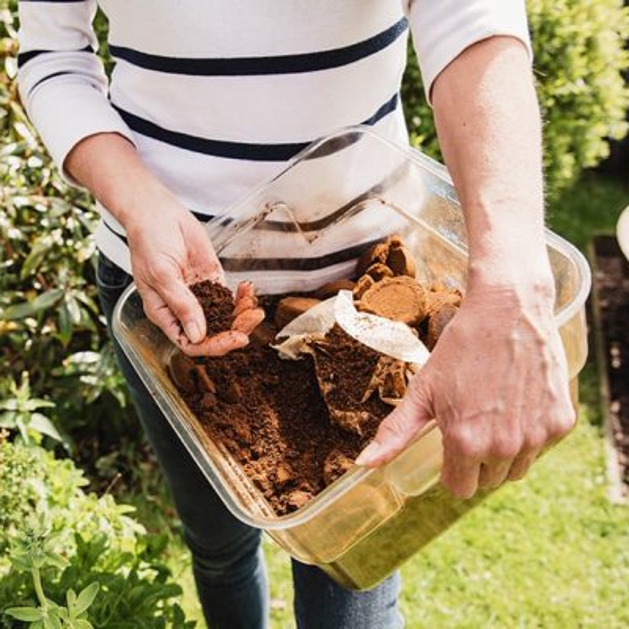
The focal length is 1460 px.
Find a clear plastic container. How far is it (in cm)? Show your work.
Pixel: (310, 231)
Endpoints: (329, 571), (362, 128)
Size in the image = sqrt((362 - 329)^2 + (571 - 128)^2) = 444 px
Physical size: about 38.0 cm
Distance = focal length * physical size / size in the image = 1460 * 38.0 / 444 = 125.0 cm
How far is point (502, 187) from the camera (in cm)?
102.0
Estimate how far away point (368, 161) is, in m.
1.265
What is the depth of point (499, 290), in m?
0.982
